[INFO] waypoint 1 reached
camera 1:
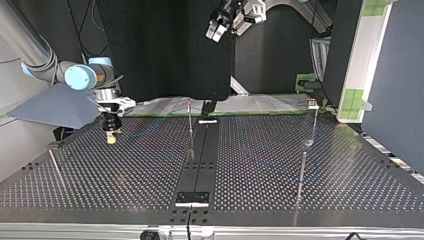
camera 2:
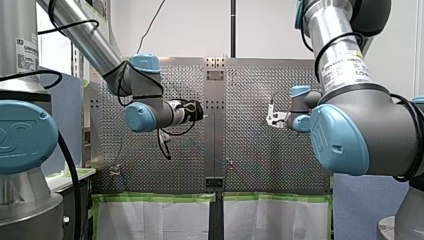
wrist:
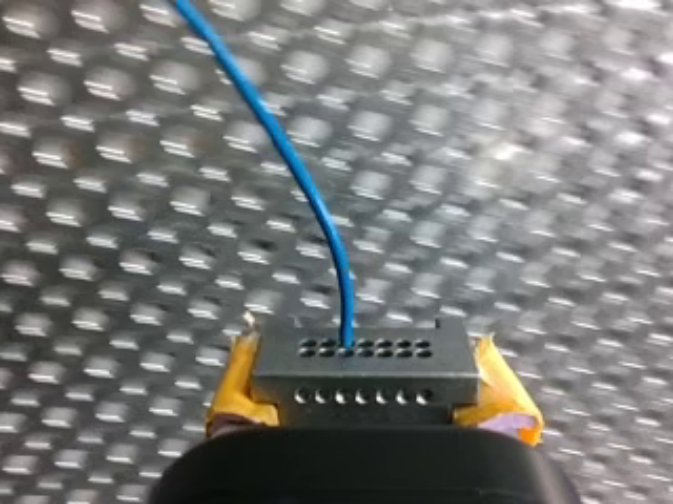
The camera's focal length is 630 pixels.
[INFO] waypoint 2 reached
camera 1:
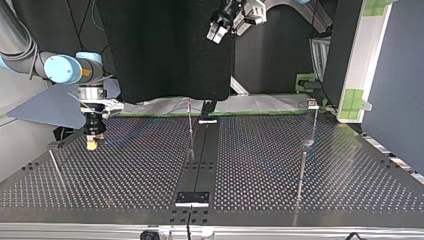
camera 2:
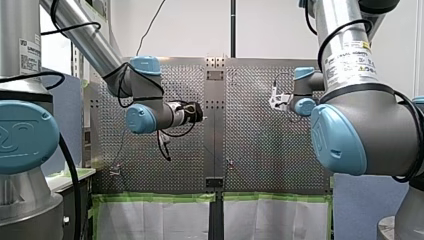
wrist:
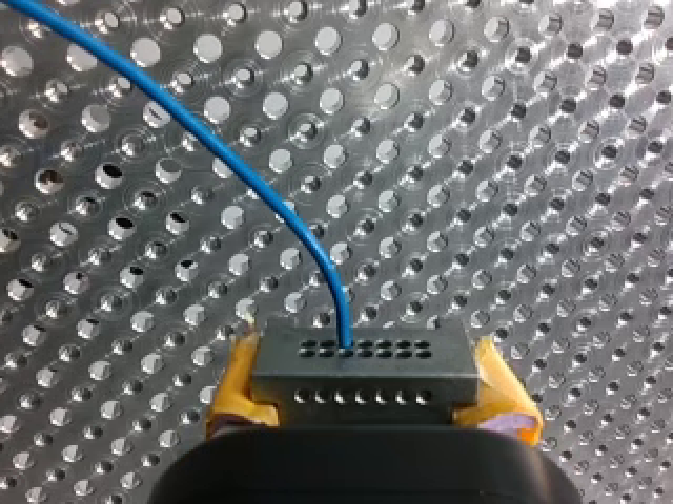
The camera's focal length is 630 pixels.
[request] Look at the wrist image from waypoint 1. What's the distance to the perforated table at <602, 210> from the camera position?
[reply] around 22.1cm
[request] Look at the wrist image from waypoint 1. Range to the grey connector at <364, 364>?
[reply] around 11.8cm
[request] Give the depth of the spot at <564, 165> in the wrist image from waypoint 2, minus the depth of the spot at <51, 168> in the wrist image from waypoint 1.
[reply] 4.1cm
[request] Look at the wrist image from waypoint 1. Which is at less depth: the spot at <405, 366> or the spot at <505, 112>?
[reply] the spot at <405, 366>
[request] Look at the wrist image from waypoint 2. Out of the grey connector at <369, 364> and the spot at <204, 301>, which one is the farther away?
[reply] the spot at <204, 301>
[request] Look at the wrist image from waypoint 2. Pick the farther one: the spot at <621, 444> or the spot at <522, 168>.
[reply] the spot at <621, 444>
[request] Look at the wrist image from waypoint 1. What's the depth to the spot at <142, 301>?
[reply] around 22.8cm
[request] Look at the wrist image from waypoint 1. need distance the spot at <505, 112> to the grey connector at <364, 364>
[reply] around 12.3cm
